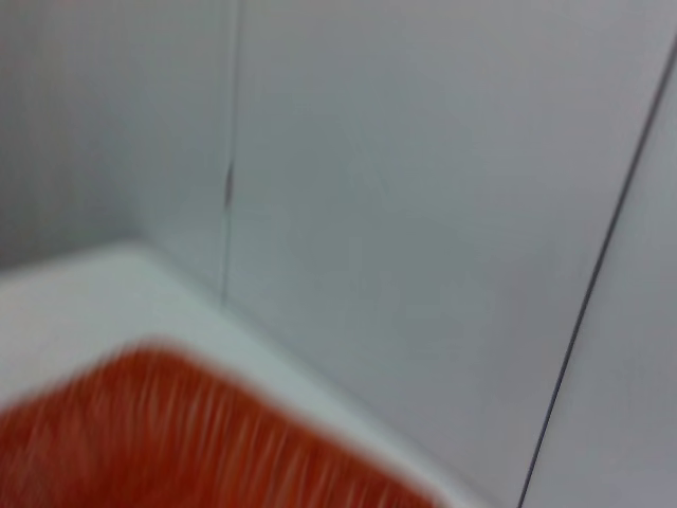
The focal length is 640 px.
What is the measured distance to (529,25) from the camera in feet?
1.376

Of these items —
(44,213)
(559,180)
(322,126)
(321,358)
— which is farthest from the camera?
(44,213)

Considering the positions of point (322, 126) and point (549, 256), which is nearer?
point (549, 256)

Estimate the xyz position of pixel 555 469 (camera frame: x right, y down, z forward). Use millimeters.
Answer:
(159, 162, 489)

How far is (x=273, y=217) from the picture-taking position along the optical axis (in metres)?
0.659

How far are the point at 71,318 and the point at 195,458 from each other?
0.279 metres

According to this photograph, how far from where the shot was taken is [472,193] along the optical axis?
48.1 cm

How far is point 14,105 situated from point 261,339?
67.8cm

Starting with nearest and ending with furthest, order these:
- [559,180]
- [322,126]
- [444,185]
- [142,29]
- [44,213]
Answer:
[559,180] → [444,185] → [322,126] → [142,29] → [44,213]

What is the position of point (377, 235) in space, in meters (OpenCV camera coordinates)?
(0.028, -0.018, 0.562)

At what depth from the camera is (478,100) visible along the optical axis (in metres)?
0.458

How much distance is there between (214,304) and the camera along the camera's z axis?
2.501 ft

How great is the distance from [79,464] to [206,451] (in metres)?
0.092

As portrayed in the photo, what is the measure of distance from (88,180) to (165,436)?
0.548m

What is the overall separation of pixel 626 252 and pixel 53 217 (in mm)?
943

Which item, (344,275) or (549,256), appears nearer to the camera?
(549,256)

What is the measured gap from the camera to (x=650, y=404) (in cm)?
42.5

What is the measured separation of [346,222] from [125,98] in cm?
39.3

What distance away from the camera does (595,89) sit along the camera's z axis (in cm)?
40.0

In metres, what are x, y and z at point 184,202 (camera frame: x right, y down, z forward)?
(-0.194, -0.064, 0.774)

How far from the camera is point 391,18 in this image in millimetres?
494

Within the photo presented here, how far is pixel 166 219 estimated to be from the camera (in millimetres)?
815

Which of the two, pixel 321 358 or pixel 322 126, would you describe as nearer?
pixel 322 126
